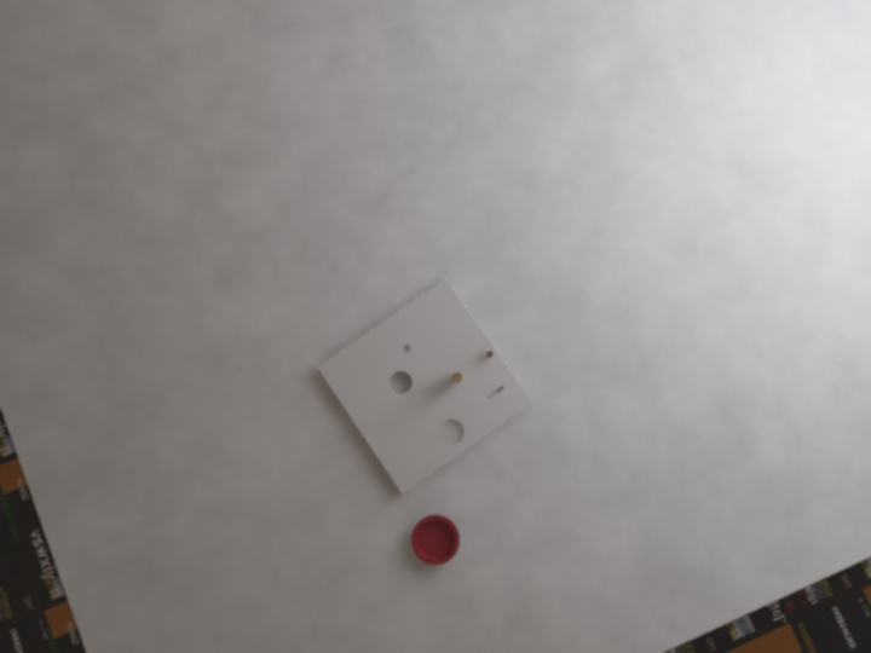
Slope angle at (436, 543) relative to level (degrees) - 0 degrees
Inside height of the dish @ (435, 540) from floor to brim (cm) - 0.8 cm
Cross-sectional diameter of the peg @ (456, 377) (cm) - 1.2 cm
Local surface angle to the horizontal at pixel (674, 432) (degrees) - 0 degrees
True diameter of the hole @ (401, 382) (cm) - 2.5 cm
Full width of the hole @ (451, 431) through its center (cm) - 2.7 cm
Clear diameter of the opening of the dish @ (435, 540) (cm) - 4.3 cm
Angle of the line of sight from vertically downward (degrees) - 6 degrees
